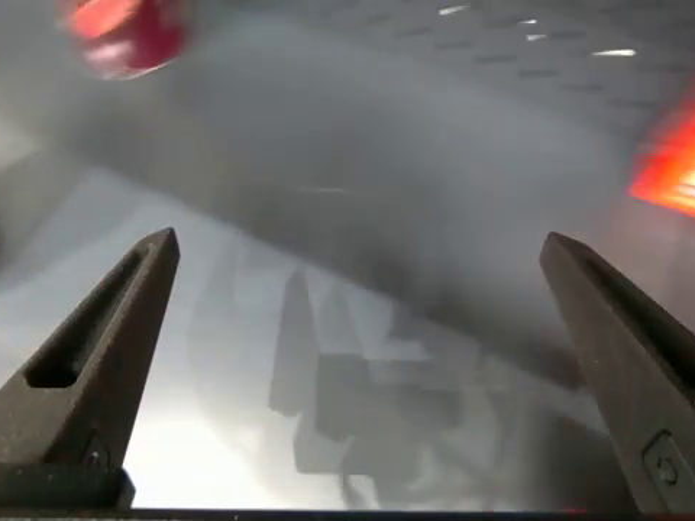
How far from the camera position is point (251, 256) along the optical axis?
26.1 cm

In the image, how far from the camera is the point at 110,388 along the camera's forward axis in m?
0.08

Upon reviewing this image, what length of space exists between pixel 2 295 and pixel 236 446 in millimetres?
154

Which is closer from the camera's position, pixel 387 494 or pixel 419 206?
pixel 387 494

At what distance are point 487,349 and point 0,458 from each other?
21.5cm

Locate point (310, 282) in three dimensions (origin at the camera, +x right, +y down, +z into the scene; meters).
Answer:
(-0.020, 0.012, 0.255)

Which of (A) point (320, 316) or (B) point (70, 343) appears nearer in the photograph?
(B) point (70, 343)

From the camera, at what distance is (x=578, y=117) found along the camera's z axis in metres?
0.31

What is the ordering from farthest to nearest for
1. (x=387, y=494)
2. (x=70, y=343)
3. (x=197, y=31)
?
(x=197, y=31)
(x=387, y=494)
(x=70, y=343)

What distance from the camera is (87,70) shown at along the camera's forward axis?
1.059 ft

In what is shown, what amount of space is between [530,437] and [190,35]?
1.111ft

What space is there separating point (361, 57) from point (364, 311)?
0.19 meters

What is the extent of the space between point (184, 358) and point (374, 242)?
118mm

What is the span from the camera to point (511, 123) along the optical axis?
1.014 feet

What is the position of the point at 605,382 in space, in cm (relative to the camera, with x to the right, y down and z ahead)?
(5.2, 2.5, 9.7)

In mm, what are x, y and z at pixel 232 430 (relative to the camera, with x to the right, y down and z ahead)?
(-54, 80, 220)

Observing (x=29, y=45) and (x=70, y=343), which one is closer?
(x=70, y=343)

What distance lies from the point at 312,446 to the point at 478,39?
0.30m

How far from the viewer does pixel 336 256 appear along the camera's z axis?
262mm

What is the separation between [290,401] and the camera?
22.7 cm

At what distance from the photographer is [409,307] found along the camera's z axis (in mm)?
250

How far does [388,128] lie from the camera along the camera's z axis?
30.4cm

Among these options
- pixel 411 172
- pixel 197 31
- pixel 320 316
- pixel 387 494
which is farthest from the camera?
pixel 197 31
